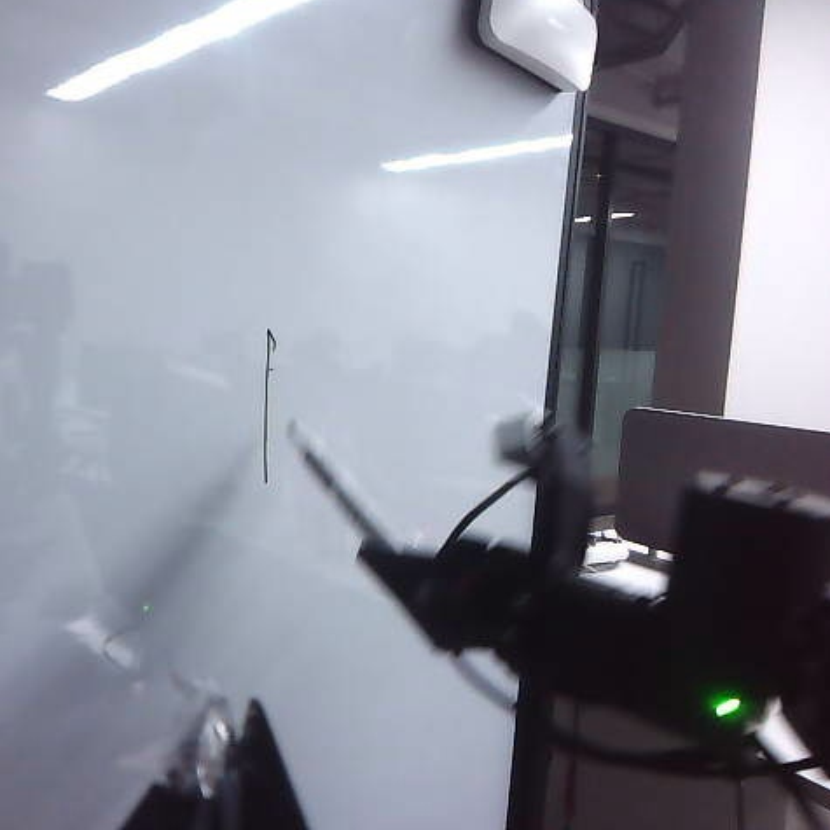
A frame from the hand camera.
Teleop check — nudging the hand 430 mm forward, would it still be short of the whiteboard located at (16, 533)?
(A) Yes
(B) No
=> B
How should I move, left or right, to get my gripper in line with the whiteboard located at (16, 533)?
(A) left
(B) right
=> A
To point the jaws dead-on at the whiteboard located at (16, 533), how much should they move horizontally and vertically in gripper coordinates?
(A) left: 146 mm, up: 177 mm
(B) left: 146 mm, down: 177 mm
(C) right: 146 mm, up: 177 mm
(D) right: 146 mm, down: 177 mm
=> B
